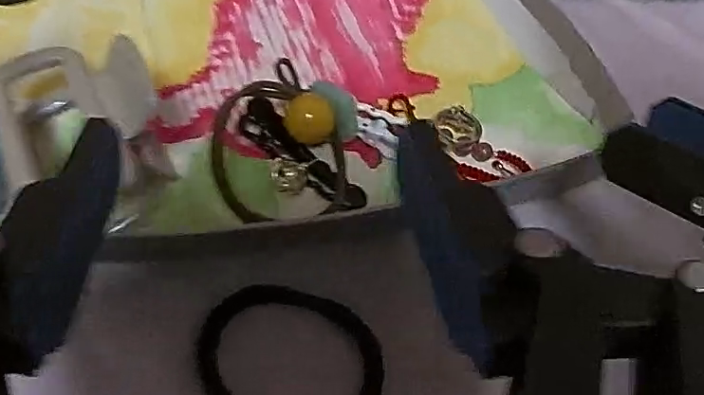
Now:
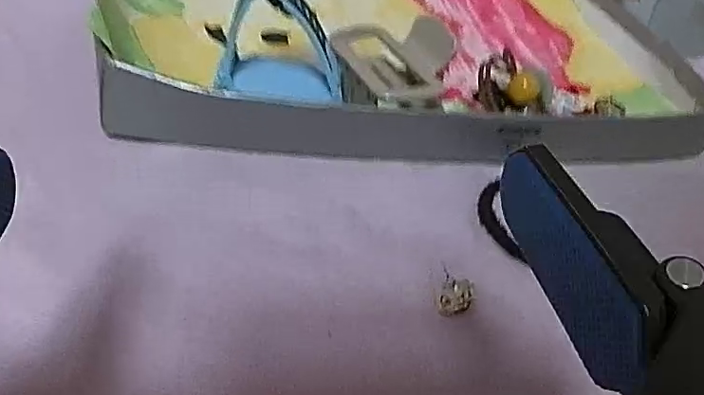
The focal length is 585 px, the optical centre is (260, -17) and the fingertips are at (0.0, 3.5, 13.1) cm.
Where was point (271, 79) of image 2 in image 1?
out of view
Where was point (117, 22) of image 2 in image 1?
out of view
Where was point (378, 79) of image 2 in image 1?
[27, 155]
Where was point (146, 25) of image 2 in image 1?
out of view
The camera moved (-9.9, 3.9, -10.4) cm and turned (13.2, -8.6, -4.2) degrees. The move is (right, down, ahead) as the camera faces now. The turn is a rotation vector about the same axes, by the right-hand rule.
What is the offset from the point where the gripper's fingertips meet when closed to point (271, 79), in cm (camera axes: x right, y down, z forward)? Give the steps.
Match in image 1: out of view, so can't triangulate
Estimated depth ≈ 25.5 cm
Right of the camera = (x - centre x) * depth / focal length = (271 - 260) * 25.5 / 585 = 0.5 cm
Down from the camera = (y - centre y) * depth / focal length = (79 - (-17)) * 25.5 / 585 = 4.2 cm
Offset = (right, down, depth) - fingertips = (0.5, 4.2, 25.5) - (0.0, 3.5, 13.1) = (0.5, 0.7, 12.4) cm
Between the fingers? no
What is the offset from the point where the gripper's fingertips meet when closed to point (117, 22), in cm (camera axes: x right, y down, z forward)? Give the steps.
Match in image 1: out of view, so can't triangulate
Estimated depth ≈ 25.6 cm
Right of the camera = (x - centre x) * depth / focal length = (117 - 260) * 25.6 / 585 = -6.3 cm
Down from the camera = (y - centre y) * depth / focal length = (22 - (-17)) * 25.6 / 585 = 1.7 cm
Offset = (right, down, depth) - fingertips = (-6.3, 1.7, 25.6) - (0.0, 3.5, 13.1) = (-6.3, -1.8, 12.5) cm
Between the fingers? no
